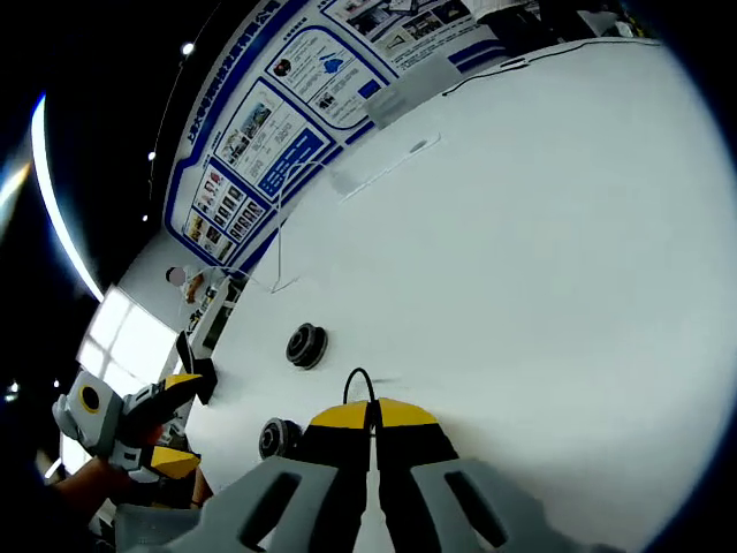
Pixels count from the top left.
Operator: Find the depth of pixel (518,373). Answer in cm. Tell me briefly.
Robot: Roughly 9.2 centimetres from the viewpoint.
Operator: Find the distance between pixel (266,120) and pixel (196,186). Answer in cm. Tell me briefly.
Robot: The distance is about 148.7 centimetres.
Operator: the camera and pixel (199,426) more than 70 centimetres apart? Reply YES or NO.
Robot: NO.
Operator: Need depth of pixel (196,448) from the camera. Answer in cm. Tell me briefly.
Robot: Approximately 30.7 centimetres.
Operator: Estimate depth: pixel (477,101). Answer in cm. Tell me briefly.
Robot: Pixel (477,101) sits about 35.8 centimetres away.
